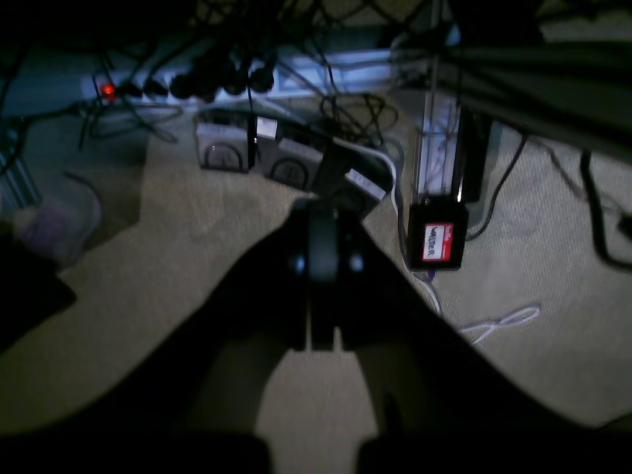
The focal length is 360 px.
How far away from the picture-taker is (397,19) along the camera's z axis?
54.2 cm

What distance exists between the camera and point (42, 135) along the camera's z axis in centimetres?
68.3

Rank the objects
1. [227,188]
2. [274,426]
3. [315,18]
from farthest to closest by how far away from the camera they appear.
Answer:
1. [274,426]
2. [227,188]
3. [315,18]

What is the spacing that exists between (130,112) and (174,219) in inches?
8.54

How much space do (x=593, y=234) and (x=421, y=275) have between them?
353mm

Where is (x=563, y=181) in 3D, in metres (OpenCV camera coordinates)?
(0.475, -0.106, 0.679)

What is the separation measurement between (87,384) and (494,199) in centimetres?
113.9

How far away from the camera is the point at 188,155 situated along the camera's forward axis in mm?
688

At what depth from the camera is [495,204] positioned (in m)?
0.706

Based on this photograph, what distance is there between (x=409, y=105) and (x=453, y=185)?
155mm

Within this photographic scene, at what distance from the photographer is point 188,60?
1.845ft

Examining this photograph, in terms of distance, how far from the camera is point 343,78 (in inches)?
22.89

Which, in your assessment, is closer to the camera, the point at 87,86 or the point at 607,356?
the point at 87,86

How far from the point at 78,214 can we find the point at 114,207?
0.248 ft

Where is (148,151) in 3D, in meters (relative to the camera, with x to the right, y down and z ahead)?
(-0.320, -0.164, 0.688)

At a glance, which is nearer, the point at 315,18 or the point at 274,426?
the point at 315,18

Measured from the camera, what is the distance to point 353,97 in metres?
0.607

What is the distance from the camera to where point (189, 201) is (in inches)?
28.73

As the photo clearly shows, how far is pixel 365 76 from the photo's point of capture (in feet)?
1.893

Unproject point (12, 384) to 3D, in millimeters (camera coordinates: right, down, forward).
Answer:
(-869, 421, 1013)

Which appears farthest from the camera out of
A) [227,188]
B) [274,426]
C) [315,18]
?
[274,426]

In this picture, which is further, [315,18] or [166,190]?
[166,190]

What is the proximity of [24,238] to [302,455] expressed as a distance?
87.9 cm
